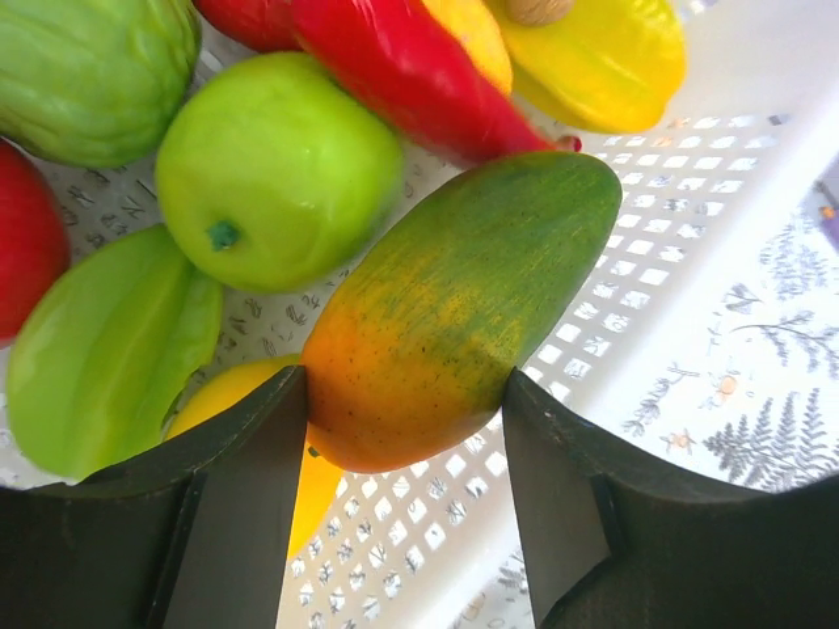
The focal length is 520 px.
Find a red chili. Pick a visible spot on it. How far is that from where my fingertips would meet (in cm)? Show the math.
Where the fingertips would meet: at (404, 381), depth ≈ 14.9 cm
Red chili: at (383, 49), depth ≈ 13.4 cm
Forward = object depth − fingertip depth = 13.4 − 14.9 = -1.5 cm
Right of the fingertips ≈ -0.5 cm
Down from the fingertips ≈ -8.9 cm
Total distance = √(forward² + right² + down²) = √((-1.5)² + (-0.5)² + (-8.9)²) = 9.0 cm
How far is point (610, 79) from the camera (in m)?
0.196
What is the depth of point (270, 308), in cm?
22.6
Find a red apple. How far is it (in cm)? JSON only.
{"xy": [36, 245], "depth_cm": 16.1}
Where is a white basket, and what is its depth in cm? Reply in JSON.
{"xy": [412, 537], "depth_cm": 16.8}
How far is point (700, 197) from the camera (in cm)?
17.1
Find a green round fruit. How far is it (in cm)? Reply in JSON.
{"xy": [278, 173], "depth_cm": 14.6}
